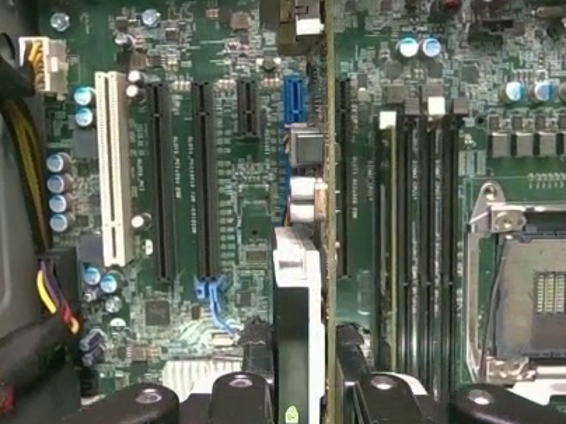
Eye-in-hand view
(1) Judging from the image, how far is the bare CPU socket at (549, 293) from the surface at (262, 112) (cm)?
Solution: 15.6cm
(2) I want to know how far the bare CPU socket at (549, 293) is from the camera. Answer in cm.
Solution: 25.9cm
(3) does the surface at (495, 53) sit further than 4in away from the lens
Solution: Yes
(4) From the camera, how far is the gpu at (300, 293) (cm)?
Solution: 13.2cm
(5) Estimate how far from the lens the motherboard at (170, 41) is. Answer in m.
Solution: 0.244m
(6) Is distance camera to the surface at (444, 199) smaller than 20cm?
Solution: No
